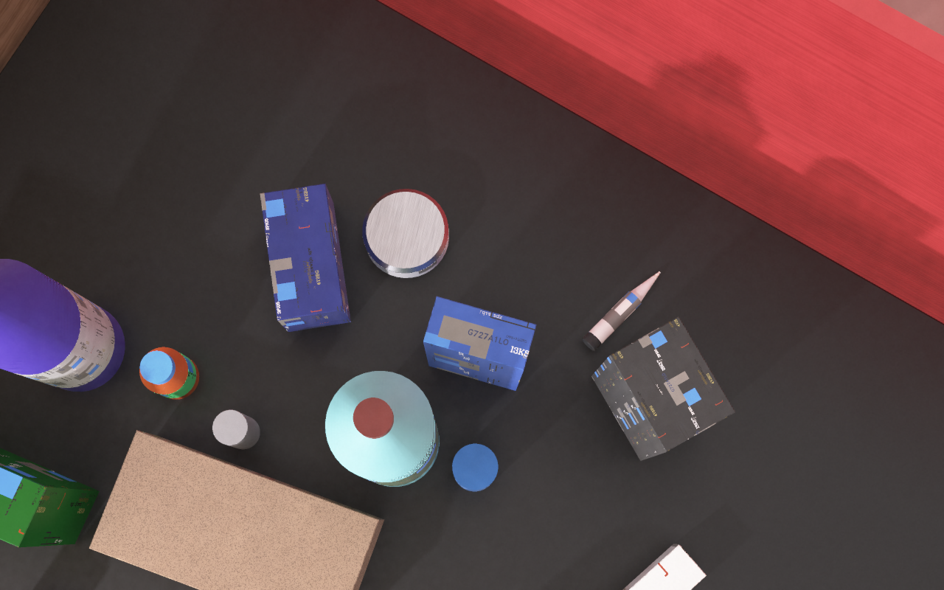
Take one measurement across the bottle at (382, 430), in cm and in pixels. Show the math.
Physical size ~ 8.6 cm
Edge pixels: (360, 475), (408, 379)
Size in the image = sqrt((408 - 360)**2 + (475 - 379)**2) = 107 px
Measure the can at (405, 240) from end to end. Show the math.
Physical size ~ 8.8 cm
Edge pixels: (405, 189), (405, 277)
Size in the image = 277 - 189 = 88 px
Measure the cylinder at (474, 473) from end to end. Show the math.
Physical size ~ 4.3 cm
Edge pixels: (474, 444), (474, 490)
Size in the image = 490 - 444 = 46 px
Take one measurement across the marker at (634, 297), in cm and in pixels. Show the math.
Physical size ~ 10.6 cm
Edge pixels: (587, 346), (660, 271)
Size in the image = sqrt((660 - 587)**2 + (346 - 271)**2) = 105 px
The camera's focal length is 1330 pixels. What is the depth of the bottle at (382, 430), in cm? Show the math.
Distance = focal length * physical size / size in the image = 1330 * 8.6 / 107 = 106.9 cm
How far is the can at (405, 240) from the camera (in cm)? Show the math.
Distance = focal length * physical size / size in the image = 1330 * 8.8 / 88 = 133.0 cm
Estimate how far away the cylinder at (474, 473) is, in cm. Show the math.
Distance = focal length * physical size / size in the image = 1330 * 4.3 / 46 = 124.3 cm
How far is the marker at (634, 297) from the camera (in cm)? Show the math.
Distance = focal length * physical size / size in the image = 1330 * 10.6 / 105 = 134.3 cm
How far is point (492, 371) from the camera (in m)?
1.208
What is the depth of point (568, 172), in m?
1.353
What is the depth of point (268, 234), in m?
1.258
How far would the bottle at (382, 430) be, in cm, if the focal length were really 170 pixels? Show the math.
Distance = focal length * physical size / size in the image = 170 * 8.6 / 107 = 13.7 cm
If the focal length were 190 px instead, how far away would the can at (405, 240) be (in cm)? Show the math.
Distance = focal length * physical size / size in the image = 190 * 8.8 / 88 = 19.0 cm
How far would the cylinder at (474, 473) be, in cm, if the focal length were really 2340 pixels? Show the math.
Distance = focal length * physical size / size in the image = 2340 * 4.3 / 46 = 218.7 cm
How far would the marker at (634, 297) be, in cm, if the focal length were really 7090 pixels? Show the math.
Distance = focal length * physical size / size in the image = 7090 * 10.6 / 105 = 715.8 cm
